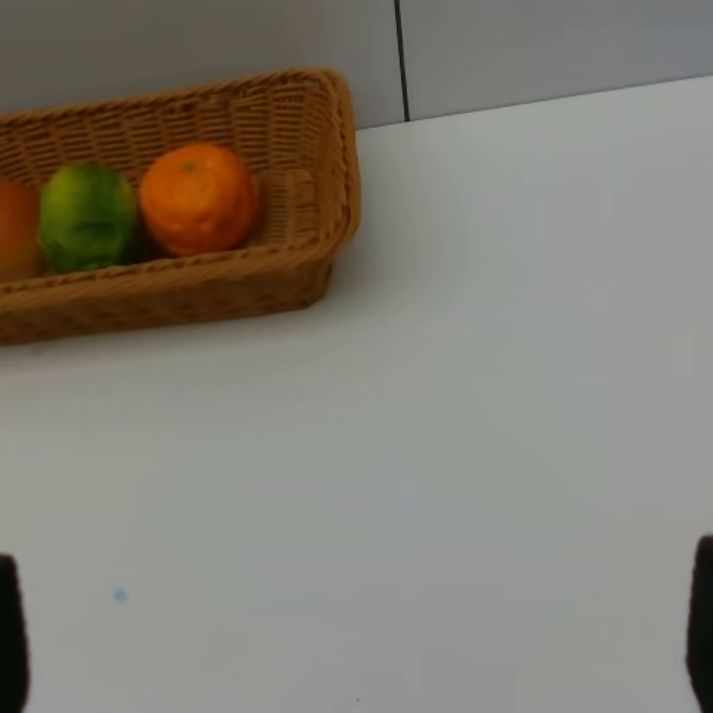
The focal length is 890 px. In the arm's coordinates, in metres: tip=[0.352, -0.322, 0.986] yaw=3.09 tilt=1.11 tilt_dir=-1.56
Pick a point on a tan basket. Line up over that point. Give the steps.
Tan basket: pixel (119, 297)
Going straight down, the gripper lands: below the image
Offset right in the image ≈ -0.148 m
Offset up in the image ≈ 0.306 m
Image right, in the arm's axes = (cos(yaw), sin(yaw)) = (cos(3.09), sin(3.09)) = (-0.999, 0.052)
Image up, in the arm's axes = (-sin(yaw), cos(yaw)) = (-0.052, -0.999)
Move = offset right × image right + offset up × image up = -0.148 × (-0.999, 0.052) + 0.306 × (-0.052, -0.999) = (0.132, -0.313) m
New position = tip + move = (0.352, -0.322) + (0.132, -0.313) = (0.484, -0.635) m
Distance to move = √(0.132² + (-0.313)²) = 0.340 m
Lined up to begin with (within 0.02 m)? 0.340 ≥ 0.02, so no
